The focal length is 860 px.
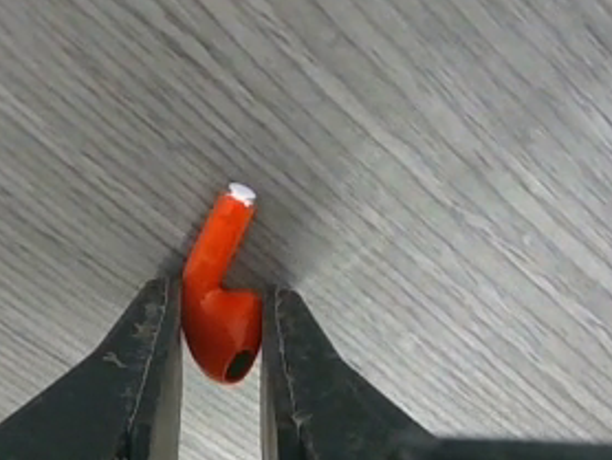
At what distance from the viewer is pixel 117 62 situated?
0.127 m

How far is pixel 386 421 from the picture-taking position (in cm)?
8.9

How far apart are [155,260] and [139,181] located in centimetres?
1.5

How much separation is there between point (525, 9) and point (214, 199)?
0.184 ft

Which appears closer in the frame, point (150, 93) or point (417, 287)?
point (150, 93)

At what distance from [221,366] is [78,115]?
0.156 feet

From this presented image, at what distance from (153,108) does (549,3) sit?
0.062m

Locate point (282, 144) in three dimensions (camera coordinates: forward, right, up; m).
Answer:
(0.137, -0.004, 0.014)

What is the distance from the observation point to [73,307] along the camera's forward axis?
0.483 ft

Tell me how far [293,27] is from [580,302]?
73 millimetres

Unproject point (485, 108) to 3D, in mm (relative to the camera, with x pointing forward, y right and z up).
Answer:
(139, 28, 19)

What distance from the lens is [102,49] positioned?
126 mm

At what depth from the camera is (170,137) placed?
5.28 inches

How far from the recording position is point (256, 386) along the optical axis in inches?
6.30

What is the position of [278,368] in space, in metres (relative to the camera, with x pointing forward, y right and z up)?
(0.104, -0.003, -0.017)

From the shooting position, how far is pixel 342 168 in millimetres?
141

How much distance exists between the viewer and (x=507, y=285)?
0.511 ft

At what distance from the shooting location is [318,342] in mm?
115

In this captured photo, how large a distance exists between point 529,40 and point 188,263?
0.064 metres
